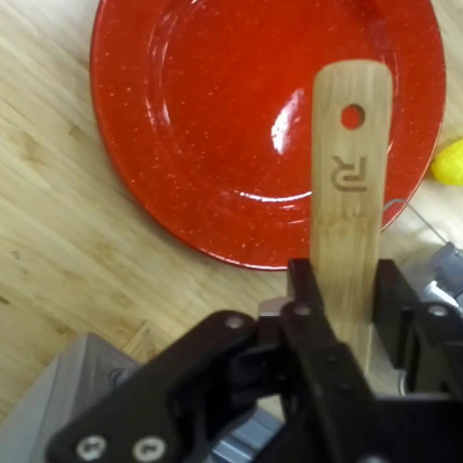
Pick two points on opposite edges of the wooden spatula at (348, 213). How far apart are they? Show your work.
True span ~ 2.3 cm
Opposite edges: (311, 212), (381, 215)
Apparent span = sqrt((381 - 311)**2 + (215 - 212)**2) = 70 px
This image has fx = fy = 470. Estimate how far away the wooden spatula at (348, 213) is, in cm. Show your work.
Depth = focal length * true span / apparent span = 470 * 2.3 / 70 = 15.4 cm
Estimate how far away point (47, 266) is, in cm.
31.7
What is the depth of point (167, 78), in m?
0.32
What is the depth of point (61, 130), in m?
0.31
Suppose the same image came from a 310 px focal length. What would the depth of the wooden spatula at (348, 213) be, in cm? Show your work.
Depth = focal length * true span / apparent span = 310 * 2.3 / 70 = 10.2 cm
